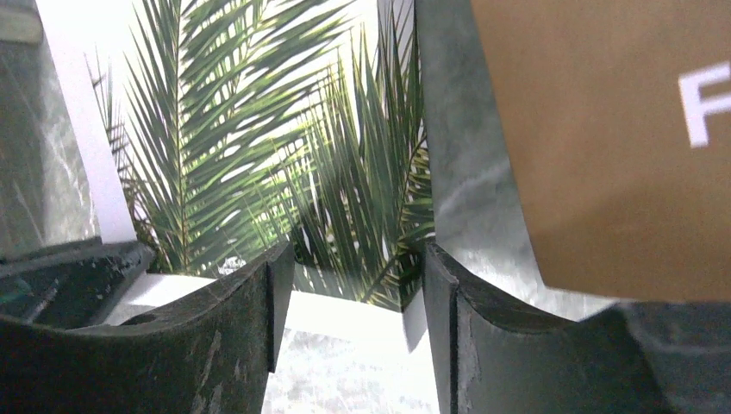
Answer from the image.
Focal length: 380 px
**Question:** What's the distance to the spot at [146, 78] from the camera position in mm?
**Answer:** It's roughly 156 mm from the lens.

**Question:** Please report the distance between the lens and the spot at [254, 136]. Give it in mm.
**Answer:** I'd estimate 136 mm.

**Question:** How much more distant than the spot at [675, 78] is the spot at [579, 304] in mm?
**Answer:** Approximately 70 mm.

